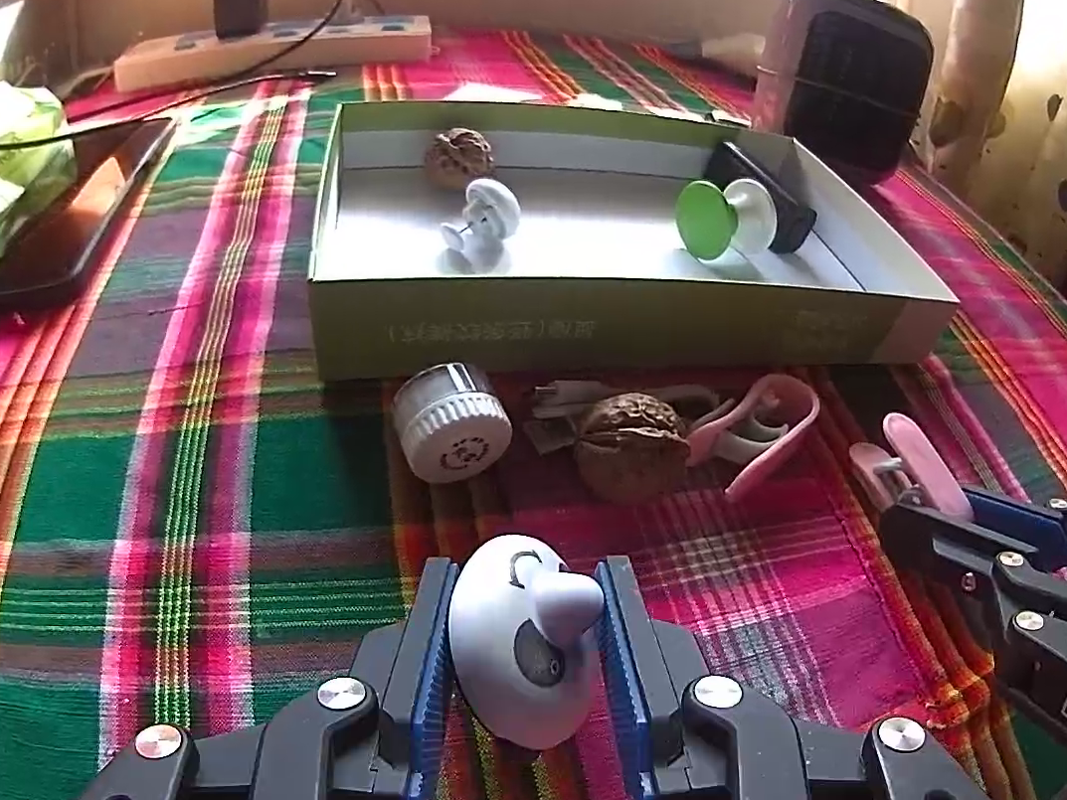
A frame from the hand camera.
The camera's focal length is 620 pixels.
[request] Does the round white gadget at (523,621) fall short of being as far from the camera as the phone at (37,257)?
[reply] Yes
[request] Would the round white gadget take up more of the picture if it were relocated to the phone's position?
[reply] No
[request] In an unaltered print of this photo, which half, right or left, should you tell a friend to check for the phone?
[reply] Left
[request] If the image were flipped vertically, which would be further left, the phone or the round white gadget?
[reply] The phone
